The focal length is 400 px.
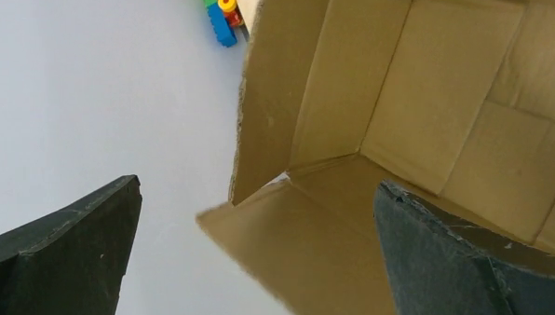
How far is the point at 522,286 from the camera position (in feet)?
0.227

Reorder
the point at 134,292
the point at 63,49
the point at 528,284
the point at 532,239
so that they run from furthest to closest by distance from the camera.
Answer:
the point at 63,49 > the point at 134,292 > the point at 532,239 > the point at 528,284

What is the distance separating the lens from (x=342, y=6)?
324 mm

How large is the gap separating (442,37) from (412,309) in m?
0.331

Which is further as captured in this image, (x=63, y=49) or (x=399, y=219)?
(x=63, y=49)

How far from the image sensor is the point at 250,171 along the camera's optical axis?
0.322m

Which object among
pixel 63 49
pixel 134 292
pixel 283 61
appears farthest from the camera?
pixel 63 49

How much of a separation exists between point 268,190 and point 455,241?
0.269 meters

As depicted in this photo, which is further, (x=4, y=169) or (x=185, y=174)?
(x=185, y=174)

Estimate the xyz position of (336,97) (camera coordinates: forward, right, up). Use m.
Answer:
(0.373, 0.054, 0.056)

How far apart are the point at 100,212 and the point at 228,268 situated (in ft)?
1.248

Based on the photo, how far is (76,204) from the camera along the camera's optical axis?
113 mm

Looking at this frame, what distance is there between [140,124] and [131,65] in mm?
86

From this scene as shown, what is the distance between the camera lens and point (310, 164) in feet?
1.282

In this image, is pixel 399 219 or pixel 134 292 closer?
pixel 399 219

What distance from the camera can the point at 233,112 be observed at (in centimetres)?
58.8

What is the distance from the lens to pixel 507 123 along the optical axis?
35.8 centimetres

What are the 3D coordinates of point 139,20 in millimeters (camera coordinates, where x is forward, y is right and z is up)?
(542, -194, 192)

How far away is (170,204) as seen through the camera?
0.461 metres

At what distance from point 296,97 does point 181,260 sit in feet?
0.757

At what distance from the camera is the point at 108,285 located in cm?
12.0

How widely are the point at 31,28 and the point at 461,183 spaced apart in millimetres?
488

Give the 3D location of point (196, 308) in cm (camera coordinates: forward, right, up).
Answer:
(43.1, -8.6, -16.0)
